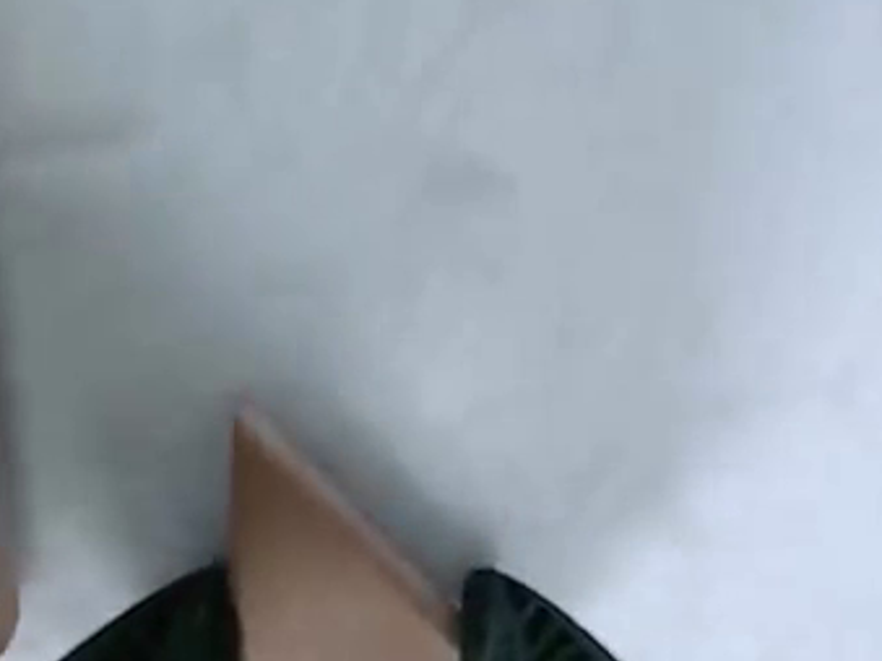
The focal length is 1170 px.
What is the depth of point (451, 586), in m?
0.124
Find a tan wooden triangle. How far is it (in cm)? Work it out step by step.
Location: (310, 602)
Edges: (239, 628), (452, 630)
Apparent size = √((452 - 239)² + (630 - 628)²) = 213 px
Physical size ≈ 2.2 cm
Depth = focal length · physical size / apparent size = 1170 · 2.2 / 213 = 12.1 cm
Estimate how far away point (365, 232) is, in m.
0.110
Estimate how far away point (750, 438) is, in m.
0.119
